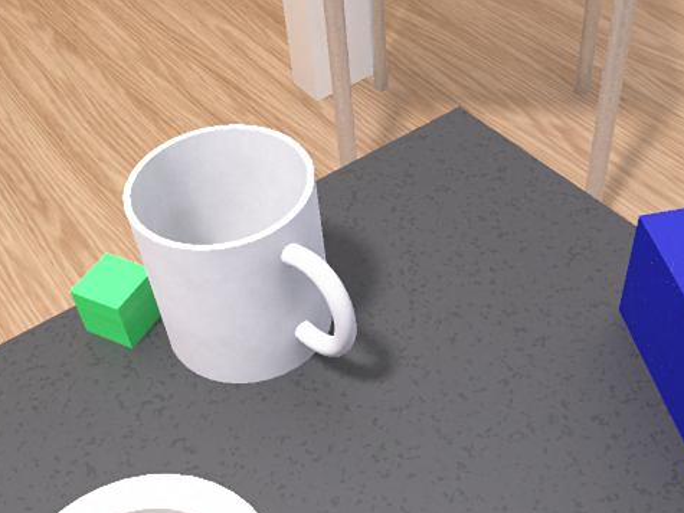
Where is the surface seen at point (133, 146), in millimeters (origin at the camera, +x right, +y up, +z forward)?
(-390, 204, 1718)

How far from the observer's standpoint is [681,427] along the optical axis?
0.41 metres

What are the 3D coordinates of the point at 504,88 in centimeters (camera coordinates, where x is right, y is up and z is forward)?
(31.0, 31.8, 175.4)

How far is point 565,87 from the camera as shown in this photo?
174.2 cm

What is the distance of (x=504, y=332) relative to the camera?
18.26 inches

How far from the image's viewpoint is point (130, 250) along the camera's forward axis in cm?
151.5

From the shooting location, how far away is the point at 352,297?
49.0 cm

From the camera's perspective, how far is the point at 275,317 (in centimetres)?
42.7

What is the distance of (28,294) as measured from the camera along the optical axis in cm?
146.0

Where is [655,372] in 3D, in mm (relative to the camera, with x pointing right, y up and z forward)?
(150, -55, 430)

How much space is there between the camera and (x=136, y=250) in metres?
1.51

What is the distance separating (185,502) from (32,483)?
10.8cm

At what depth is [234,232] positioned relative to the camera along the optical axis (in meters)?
0.50

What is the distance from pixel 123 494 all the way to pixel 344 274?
190 mm
